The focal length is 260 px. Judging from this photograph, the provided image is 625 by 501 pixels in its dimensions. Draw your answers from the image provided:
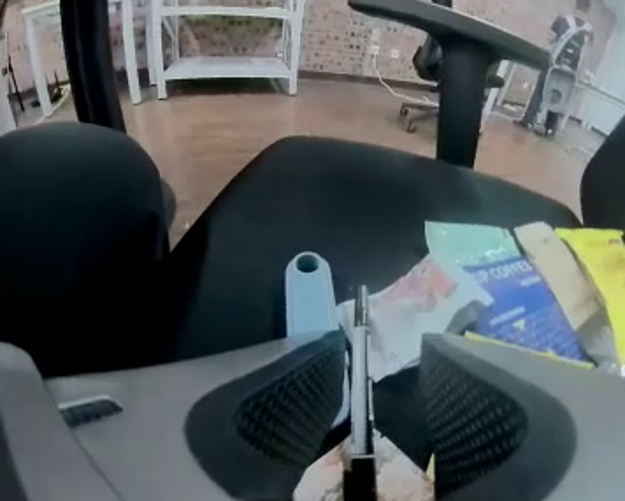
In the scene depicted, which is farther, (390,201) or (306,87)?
(306,87)

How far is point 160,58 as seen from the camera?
1438mm

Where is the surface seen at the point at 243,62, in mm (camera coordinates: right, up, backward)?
(-627, 1418, -1804)

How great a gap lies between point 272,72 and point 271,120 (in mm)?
558

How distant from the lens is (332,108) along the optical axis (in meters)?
1.614

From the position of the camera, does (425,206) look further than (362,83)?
No

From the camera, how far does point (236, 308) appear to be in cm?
17.6

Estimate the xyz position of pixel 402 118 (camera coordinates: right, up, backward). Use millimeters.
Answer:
(598, 913, -1608)

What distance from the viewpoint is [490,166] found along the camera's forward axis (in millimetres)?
1232

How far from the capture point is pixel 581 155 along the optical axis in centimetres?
159.0

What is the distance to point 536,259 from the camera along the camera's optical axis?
178 mm

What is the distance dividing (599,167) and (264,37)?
8.071 ft

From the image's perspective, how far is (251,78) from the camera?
1.997 meters

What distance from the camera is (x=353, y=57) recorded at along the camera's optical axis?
2.039m

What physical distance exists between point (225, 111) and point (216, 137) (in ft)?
1.181

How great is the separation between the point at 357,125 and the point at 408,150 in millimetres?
373
